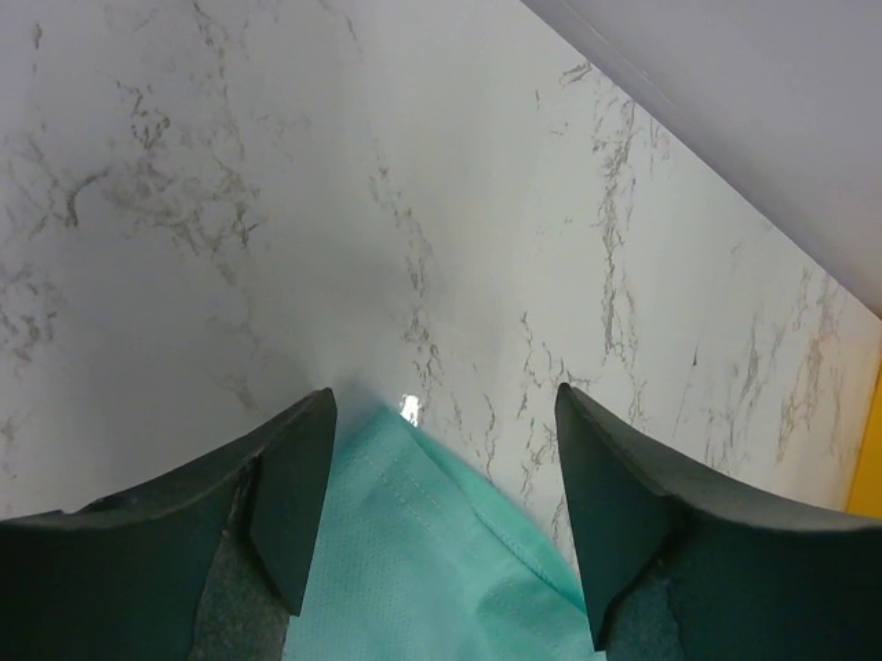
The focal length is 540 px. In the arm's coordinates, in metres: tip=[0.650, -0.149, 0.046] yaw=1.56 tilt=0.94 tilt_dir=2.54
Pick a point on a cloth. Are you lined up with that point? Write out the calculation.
Cloth: at (433, 570)
Spot straight below the gripper: (392, 382)
Error right in the picture ≈ 0.009 m
Error up in the picture ≈ -0.064 m
Picture right, in the arm's axes = (cos(yaw), sin(yaw)) = (cos(1.56), sin(1.56)) = (0.011, 1.000)
Picture up, in the arm's axes = (-sin(yaw), cos(yaw)) = (-1.000, 0.011)
Move = error right × picture right + error up × picture up = 0.009 × (0.011, 1.000) + (-0.064) × (-1.000, 0.011) = (0.064, 0.008) m
Target = tip + move = (0.650, -0.149) + (0.064, 0.008) = (0.714, -0.141) m
Length of the move = √(0.064² + 0.008²) = 0.064 m
Lined up (within 0.02 m)? 0.064 ≥ 0.02, so no
